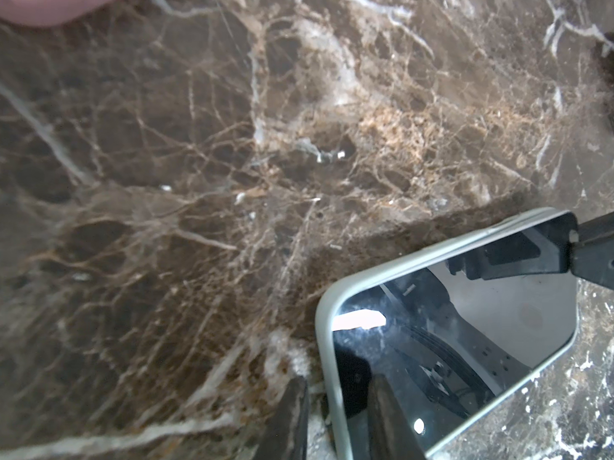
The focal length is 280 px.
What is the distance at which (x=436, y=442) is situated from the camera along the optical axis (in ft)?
0.352

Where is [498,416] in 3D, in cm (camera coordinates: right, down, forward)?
(9.8, 8.9, 13.5)

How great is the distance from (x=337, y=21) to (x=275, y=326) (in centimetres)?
10.7

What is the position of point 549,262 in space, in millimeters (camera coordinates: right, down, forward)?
(123, 15, 130)

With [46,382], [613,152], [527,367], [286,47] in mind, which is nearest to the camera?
[46,382]

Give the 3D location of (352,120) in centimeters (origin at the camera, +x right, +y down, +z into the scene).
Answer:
(1.8, -4.0, 10.8)

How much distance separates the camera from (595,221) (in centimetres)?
13.3

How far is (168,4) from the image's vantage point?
0.088m

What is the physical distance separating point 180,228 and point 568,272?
188 millimetres

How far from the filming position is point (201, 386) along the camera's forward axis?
90 mm

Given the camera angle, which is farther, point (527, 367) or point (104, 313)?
point (527, 367)

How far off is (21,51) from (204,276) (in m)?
0.068

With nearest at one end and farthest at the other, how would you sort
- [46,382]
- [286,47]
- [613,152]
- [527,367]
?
[46,382], [286,47], [527,367], [613,152]

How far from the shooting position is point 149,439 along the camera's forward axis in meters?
0.085

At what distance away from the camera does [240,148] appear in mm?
94

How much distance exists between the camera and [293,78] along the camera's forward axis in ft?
0.329

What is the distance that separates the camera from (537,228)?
12.5cm

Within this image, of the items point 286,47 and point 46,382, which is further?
point 286,47

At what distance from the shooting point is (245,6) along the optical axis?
0.312ft

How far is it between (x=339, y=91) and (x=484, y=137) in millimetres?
81

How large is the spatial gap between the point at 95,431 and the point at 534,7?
25.9 centimetres

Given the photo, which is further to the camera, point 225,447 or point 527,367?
point 527,367

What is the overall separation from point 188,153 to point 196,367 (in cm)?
6.0
